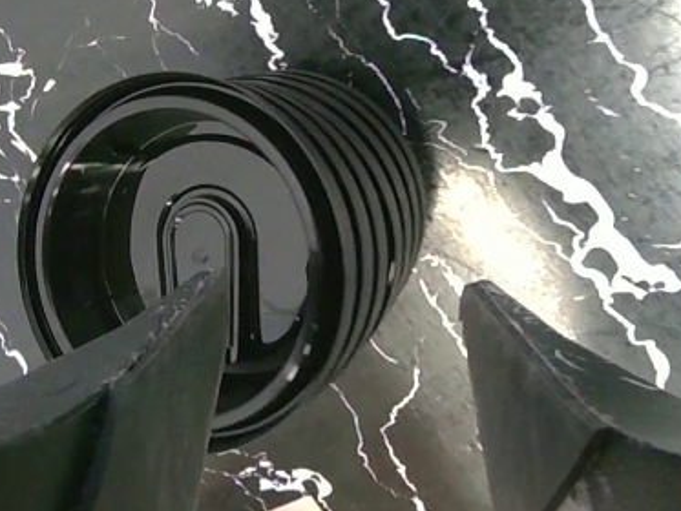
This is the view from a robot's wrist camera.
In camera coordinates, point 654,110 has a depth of 21.3 cm.
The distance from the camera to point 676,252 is 22.8 cm.
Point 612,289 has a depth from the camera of 23.8 cm.
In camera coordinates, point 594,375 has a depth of 9.2 cm.
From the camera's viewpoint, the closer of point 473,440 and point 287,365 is point 287,365.
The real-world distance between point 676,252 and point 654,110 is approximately 4.8 cm.
